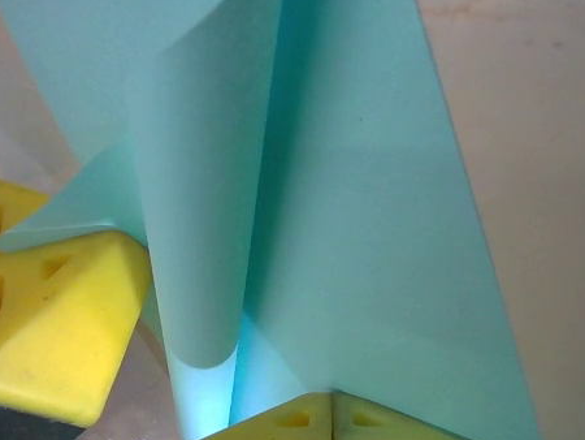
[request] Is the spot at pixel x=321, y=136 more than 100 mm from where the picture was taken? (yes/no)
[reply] no
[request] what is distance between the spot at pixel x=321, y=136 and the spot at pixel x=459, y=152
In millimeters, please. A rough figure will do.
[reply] ~20 mm
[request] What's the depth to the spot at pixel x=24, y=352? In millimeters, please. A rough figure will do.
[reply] ~92 mm
